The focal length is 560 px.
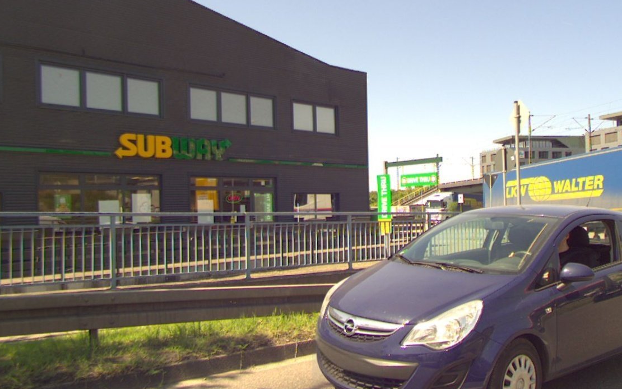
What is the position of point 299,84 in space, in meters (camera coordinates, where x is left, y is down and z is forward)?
(0.41, -4.07, 21.42)

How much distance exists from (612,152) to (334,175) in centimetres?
1244

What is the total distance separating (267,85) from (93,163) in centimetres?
683

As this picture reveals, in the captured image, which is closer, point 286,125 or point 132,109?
point 132,109

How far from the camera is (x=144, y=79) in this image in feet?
57.6

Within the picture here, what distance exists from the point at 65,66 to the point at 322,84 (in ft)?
31.5

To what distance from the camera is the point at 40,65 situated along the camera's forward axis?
51.1ft

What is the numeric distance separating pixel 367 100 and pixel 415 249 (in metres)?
19.4

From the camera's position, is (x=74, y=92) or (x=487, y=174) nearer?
(x=74, y=92)

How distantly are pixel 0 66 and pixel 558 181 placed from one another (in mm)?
24472

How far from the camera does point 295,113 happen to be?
2147 cm

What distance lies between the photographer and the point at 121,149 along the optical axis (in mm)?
16633

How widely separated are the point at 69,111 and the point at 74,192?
102 inches

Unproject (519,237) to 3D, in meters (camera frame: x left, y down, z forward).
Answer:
(-2.13, 0.42, 5.56)

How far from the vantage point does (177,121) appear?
17994 millimetres

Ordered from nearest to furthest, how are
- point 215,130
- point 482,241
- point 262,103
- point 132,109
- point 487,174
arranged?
point 482,241 < point 132,109 < point 215,130 < point 262,103 < point 487,174

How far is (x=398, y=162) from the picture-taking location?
63.2 feet

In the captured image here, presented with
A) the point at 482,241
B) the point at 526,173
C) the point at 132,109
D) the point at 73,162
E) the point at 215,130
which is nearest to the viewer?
the point at 482,241

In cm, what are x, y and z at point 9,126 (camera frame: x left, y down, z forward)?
(777, -168, 1481)

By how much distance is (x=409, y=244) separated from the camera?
5.09 meters

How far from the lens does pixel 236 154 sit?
63.6 ft

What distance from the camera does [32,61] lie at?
602 inches
